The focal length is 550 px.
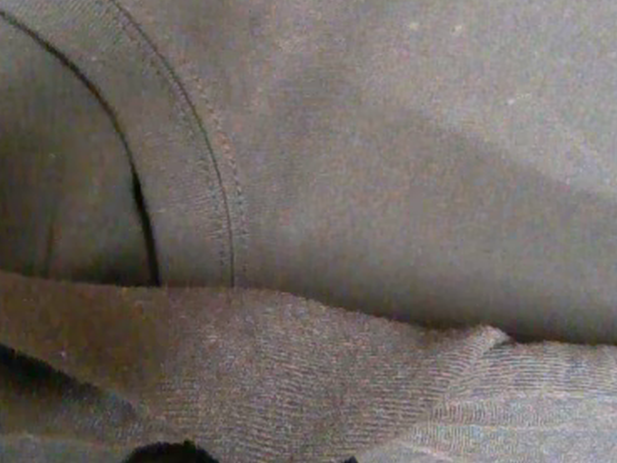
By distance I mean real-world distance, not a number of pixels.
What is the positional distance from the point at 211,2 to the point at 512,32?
3.61 inches

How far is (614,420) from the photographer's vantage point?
0.640 ft

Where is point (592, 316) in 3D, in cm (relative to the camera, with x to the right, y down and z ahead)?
(9.7, 2.9, 19.2)

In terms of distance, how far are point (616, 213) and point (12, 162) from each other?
18.7cm

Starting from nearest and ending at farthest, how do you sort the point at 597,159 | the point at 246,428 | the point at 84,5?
the point at 246,428
the point at 84,5
the point at 597,159

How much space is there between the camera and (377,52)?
15.6 cm

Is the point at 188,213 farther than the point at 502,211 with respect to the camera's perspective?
No

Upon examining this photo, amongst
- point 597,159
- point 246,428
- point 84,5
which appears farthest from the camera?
point 597,159

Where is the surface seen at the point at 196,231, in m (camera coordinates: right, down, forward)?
(-0.031, 0.000, 0.147)

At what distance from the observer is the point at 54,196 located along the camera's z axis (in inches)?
5.37

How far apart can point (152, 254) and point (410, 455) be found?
102 mm

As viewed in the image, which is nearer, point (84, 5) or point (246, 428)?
point (246, 428)

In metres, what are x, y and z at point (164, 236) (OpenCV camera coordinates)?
(-0.039, 0.001, 0.145)

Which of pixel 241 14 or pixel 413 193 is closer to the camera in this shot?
pixel 241 14

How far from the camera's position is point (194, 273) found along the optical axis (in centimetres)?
14.9

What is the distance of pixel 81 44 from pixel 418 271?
11.5cm

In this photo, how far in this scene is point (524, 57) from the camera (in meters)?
0.170

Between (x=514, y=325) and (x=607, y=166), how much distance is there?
0.201 ft

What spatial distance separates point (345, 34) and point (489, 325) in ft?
0.335

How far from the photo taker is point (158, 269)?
5.77 inches

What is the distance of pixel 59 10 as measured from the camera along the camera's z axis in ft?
0.419

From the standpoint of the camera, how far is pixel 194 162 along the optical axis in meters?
0.144

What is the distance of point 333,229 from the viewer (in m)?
0.160
